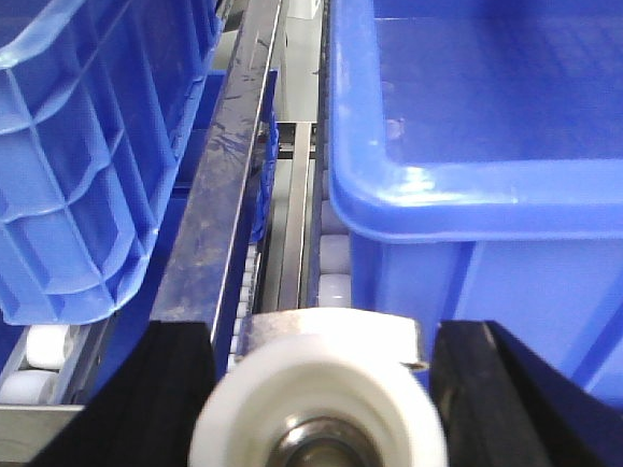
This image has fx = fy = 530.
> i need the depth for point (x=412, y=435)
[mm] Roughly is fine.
Roughly 86 mm.
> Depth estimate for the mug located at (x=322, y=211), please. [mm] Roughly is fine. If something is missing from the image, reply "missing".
missing
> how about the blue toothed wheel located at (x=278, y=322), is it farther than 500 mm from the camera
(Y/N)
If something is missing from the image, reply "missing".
missing
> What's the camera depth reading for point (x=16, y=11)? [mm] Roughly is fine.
Roughly 532 mm.
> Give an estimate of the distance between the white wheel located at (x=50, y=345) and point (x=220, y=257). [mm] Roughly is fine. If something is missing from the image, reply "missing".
Roughly 125 mm.
